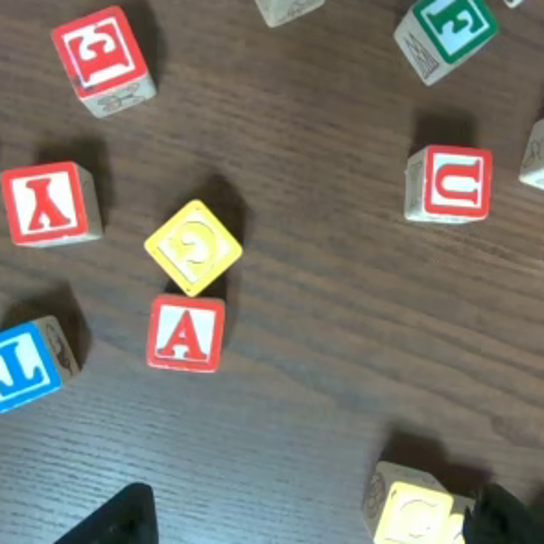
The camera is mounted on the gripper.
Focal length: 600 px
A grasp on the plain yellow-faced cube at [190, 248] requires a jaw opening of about 29 millimeters.
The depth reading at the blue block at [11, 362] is 243 millimeters.
